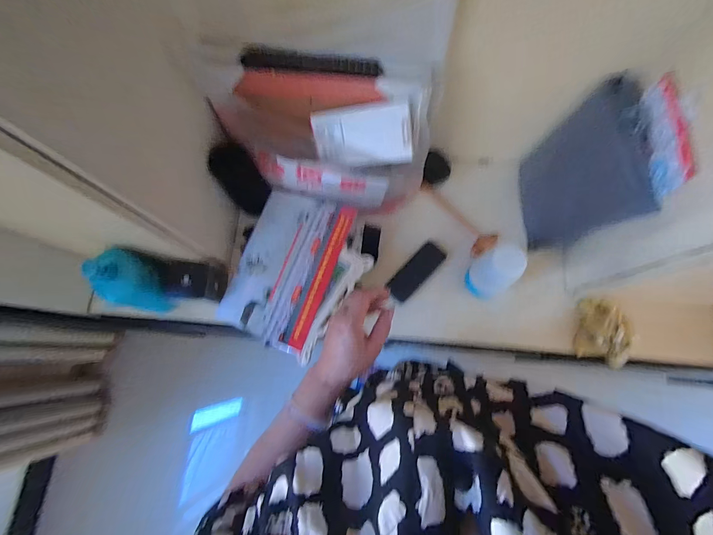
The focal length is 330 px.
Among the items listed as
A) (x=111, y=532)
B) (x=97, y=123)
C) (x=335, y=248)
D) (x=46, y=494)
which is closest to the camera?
(x=97, y=123)

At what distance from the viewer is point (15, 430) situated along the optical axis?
3.123 ft

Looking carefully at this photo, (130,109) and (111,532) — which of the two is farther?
(111,532)

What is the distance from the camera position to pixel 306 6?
49.3 centimetres

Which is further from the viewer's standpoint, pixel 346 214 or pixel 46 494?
pixel 46 494

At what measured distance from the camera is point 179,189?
1.867 feet

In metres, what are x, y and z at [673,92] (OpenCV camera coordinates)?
(0.455, -0.250, 0.468)

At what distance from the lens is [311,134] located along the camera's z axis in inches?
23.99

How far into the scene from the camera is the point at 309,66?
1.801ft

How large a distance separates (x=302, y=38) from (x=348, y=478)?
1.953 ft

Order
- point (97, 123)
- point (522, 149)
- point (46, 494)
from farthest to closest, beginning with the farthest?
point (46, 494) > point (522, 149) > point (97, 123)

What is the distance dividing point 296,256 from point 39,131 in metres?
0.400

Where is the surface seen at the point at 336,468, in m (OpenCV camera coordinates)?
(-0.013, 0.130, 0.210)

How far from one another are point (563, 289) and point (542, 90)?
41.2cm

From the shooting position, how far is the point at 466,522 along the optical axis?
177 millimetres

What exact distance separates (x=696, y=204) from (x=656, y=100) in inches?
7.08

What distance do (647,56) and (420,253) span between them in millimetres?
472

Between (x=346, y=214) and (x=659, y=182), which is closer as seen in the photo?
(x=659, y=182)

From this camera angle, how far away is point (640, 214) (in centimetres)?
51.6

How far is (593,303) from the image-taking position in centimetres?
65.8

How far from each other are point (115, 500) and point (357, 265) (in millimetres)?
1645

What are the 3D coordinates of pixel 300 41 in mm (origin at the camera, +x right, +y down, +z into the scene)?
(-90, -362, 523)

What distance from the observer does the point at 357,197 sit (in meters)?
0.651
